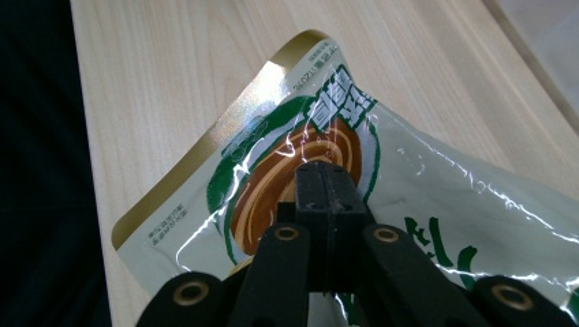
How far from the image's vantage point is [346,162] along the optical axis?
0.10 meters

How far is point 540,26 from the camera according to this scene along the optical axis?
11.8cm

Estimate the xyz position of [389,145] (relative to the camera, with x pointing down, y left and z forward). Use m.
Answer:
(-0.007, -0.038, 0.112)

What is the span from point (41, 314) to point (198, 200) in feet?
0.45

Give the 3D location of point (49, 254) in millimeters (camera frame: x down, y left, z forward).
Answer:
(54, 142, 175)

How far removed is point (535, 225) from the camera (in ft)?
0.28

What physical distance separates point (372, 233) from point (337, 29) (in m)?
0.11

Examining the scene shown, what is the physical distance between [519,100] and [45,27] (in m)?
0.29

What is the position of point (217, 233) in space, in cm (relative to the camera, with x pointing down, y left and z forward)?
(2.6, 2.6, 10.9)

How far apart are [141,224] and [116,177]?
0.02 meters

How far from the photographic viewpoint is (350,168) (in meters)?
0.10

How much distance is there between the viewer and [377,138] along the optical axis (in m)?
0.11

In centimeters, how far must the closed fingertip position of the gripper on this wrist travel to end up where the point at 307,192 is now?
3.3

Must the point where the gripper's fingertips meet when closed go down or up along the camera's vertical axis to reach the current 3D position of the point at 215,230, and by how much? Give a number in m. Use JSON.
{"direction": "down", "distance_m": 0.018}

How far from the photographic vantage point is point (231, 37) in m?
0.14

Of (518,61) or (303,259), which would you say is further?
(518,61)

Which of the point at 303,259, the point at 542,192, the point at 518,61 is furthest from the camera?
the point at 518,61

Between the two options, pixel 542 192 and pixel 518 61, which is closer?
pixel 542 192

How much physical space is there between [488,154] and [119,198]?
147 mm

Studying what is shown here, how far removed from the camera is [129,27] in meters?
0.15

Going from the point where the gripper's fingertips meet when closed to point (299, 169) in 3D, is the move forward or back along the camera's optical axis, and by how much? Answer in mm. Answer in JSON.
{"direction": "back", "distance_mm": 18}

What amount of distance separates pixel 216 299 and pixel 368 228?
0.04m

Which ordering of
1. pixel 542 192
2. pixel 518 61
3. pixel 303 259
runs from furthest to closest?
pixel 518 61 → pixel 542 192 → pixel 303 259

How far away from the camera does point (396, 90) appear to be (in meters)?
0.13

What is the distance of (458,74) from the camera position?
0.13 meters

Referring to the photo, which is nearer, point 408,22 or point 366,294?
point 366,294

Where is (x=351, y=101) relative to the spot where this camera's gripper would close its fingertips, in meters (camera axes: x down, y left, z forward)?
(-0.030, -0.015, 0.000)
